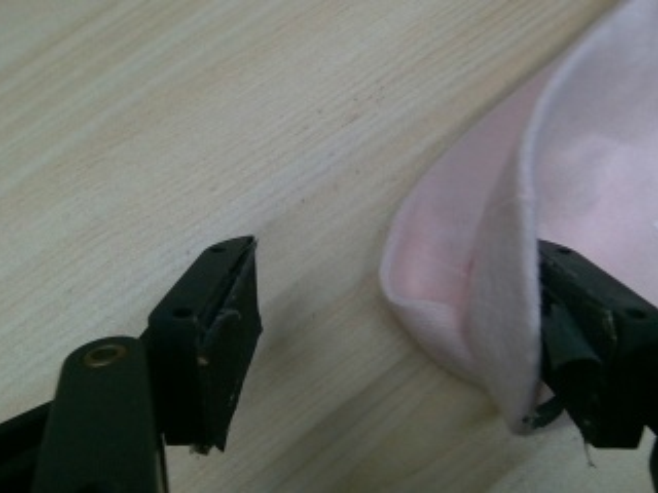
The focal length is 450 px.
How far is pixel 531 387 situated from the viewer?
0.076m

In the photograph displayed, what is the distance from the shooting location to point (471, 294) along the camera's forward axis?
8.9 centimetres

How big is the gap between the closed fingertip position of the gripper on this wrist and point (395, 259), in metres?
0.006

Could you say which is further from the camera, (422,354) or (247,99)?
(247,99)

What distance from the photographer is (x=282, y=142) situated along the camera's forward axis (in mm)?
131

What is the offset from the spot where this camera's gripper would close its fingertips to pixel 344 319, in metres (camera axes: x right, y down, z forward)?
(-0.010, 0.012, 0.003)

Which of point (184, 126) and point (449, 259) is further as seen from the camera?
point (184, 126)

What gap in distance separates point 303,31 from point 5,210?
103mm

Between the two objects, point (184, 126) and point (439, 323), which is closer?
point (439, 323)

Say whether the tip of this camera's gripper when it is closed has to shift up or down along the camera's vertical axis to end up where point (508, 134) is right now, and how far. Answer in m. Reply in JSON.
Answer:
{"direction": "up", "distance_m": 0.034}

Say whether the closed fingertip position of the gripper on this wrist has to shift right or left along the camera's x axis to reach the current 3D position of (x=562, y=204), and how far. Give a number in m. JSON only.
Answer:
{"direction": "right", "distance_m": 0.039}

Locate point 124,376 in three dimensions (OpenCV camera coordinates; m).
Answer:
(-0.028, 0.018, 0.062)

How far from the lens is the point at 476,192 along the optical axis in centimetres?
10.7

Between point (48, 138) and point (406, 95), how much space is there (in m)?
0.107

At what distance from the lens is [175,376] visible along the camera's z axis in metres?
0.068

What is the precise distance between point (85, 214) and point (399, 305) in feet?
0.296

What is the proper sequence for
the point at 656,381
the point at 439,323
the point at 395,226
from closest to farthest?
1. the point at 656,381
2. the point at 439,323
3. the point at 395,226

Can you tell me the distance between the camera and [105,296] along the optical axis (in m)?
0.119

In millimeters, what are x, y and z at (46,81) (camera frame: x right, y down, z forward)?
(-87, -51, 139)

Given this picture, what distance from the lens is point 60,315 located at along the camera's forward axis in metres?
0.118

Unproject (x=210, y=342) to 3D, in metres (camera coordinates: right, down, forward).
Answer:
(-0.018, 0.015, 0.070)

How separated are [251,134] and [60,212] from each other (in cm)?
5.8

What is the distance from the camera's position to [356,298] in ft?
0.383

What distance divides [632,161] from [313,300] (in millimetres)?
86

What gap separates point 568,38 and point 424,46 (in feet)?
0.154

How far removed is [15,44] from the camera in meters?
0.143

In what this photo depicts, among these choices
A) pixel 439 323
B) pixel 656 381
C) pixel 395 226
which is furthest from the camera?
pixel 395 226
